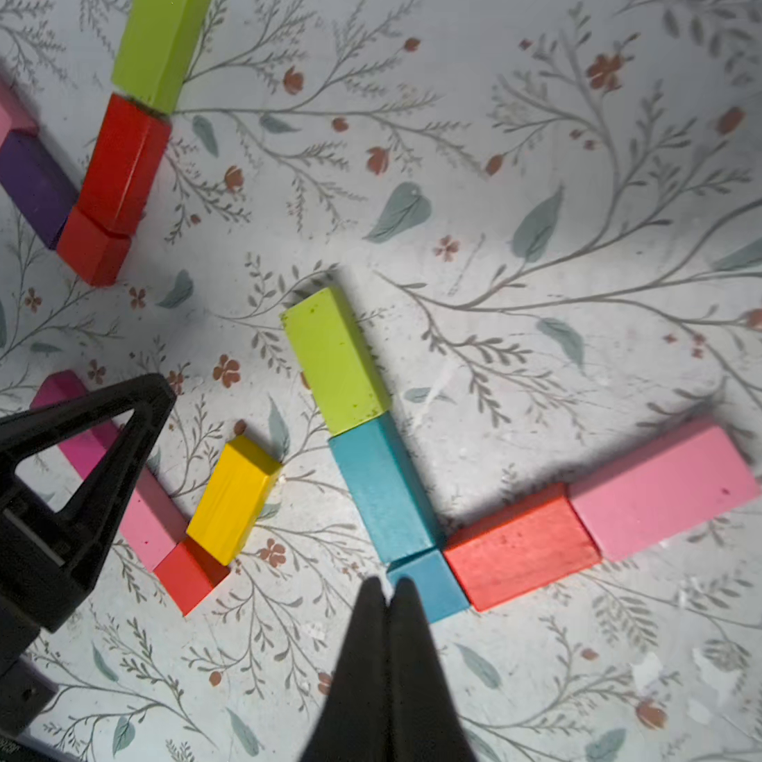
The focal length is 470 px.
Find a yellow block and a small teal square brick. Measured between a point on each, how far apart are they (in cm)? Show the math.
Yellow block: at (244, 474), depth ≈ 23.9 cm
Small teal square brick: at (443, 598), depth ≈ 21.0 cm
Gap across the image ≈ 10.8 cm
Depth gap = 23.9 - 21.0 = 2.9 cm
Distance = sqrt(gap across the image^2 + depth gap^2) = sqrt(10.8^2 + 2.9^2) = 11.2 cm
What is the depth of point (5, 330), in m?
0.301
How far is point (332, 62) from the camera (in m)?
0.216
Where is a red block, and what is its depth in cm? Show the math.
Pixel: (527, 546)
Edges: (459, 581), (580, 521)
Apparent span = sqrt((580 - 459)^2 + (581 - 521)^2) = 135 px
Actual span ≈ 5.8 cm
Depth = focal length * actual span / apparent span = 470 * 5.8 / 135 = 20.2 cm
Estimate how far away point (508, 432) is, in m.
0.208
